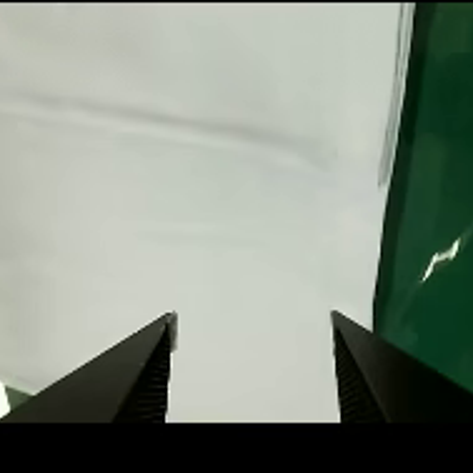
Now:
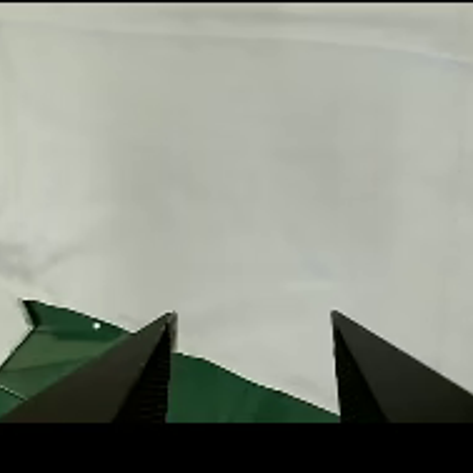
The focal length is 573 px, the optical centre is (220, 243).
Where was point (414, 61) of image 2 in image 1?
[294, 171]
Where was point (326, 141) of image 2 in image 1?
[215, 233]
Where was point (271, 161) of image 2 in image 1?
[161, 246]
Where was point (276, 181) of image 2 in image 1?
[167, 264]
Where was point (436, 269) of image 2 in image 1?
[321, 348]
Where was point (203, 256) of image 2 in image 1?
[96, 328]
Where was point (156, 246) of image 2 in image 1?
[45, 317]
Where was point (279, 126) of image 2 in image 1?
[167, 215]
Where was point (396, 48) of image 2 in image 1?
[278, 159]
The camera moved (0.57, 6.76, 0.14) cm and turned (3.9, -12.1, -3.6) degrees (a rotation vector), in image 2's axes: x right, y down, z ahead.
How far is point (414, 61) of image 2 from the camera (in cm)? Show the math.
In image 1: (294, 171)
Lens distortion: small
Without the rotation = (294, 171) rotated by (-3.9, 12.1, 3.6) degrees = (425, 217)
Disparity in y = 217 - 61 = 156 px
Pixels from centre = 217 - 243 = -26 px
Depth = (focal length · move down - pixels from centre · move ahead) / disparity = (573 · 6.76 - (-26) · 0.14) / 156 = (3873.48 - (-3.64)) / 156 = 3877.12 / 156 = 24.9 cm
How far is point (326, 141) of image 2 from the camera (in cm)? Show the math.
In image 1: (215, 233)
Lens distortion: small
Without the rotation = (215, 233) rotated by (-3.9, 12.1, 3.6) degrees = (337, 276)
Disparity in y = 276 - 141 = 135 px
Pixels from centre = 276 - 243 = 33 px
Depth = (focal length · move down - pixels from centre · move ahead) / disparity = (573 · 6.76 - 33 · 0.14) / 135 = (3873.48 - 4.62) / 135 = 3868.86 / 135 = 28.7 cm
